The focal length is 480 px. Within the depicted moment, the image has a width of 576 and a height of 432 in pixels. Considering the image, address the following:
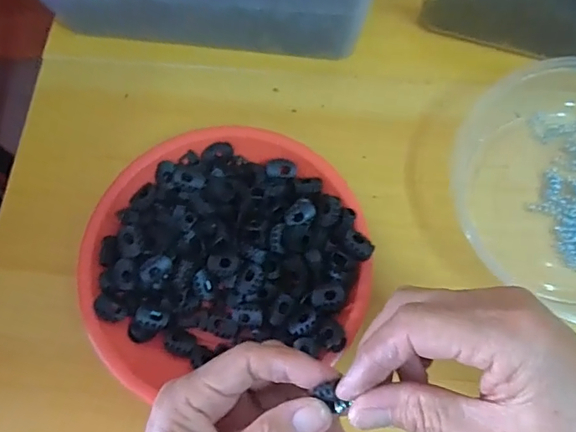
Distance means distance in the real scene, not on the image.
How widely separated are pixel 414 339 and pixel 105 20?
13.62 inches

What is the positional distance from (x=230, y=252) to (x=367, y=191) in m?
0.115

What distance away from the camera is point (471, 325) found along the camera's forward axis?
0.188 m

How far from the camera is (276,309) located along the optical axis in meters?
0.320

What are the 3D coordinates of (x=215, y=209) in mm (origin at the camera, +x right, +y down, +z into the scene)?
(-49, -4, 325)

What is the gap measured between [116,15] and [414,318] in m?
0.333

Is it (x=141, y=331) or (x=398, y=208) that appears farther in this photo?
(x=398, y=208)

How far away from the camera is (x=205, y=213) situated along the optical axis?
0.322 metres

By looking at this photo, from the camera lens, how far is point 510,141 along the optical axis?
370mm

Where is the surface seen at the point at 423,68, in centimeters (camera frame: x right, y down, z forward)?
(11.1, -12.1, 39.2)

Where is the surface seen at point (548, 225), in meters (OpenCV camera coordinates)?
(0.191, 0.007, 0.350)

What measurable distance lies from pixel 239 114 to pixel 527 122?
0.228m

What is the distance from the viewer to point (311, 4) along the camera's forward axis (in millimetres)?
331

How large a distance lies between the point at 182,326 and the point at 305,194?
12.6cm

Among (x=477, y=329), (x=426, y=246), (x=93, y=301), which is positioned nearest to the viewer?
(x=477, y=329)

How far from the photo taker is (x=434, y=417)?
19.7cm

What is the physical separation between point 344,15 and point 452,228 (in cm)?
17.6

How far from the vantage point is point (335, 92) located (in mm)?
388

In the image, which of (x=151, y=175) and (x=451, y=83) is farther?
(x=451, y=83)

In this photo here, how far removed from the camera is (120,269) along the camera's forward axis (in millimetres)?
320

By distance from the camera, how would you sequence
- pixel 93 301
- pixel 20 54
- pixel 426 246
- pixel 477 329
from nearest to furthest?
pixel 477 329 → pixel 93 301 → pixel 426 246 → pixel 20 54

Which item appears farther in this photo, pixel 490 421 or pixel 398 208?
pixel 398 208

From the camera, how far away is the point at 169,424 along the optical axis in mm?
226
